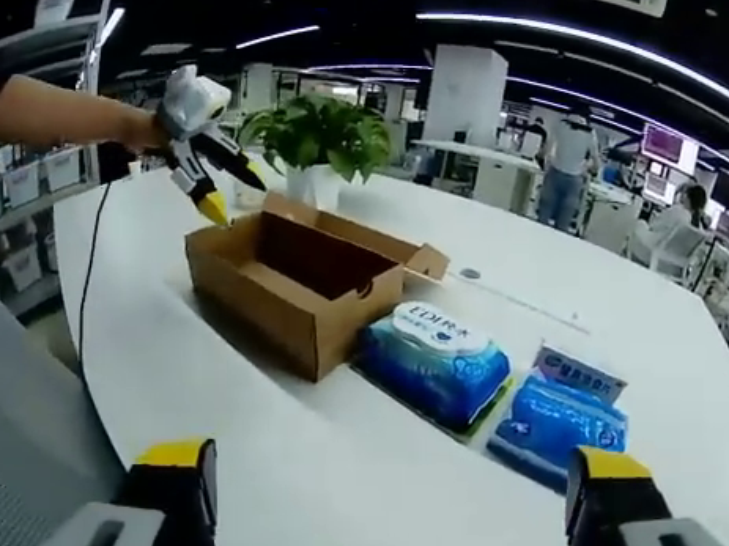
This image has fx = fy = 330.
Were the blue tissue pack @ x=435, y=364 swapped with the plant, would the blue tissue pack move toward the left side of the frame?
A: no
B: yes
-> B: yes
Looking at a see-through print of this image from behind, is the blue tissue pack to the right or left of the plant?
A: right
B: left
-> B: left
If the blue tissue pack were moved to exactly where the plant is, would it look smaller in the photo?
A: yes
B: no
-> A: yes
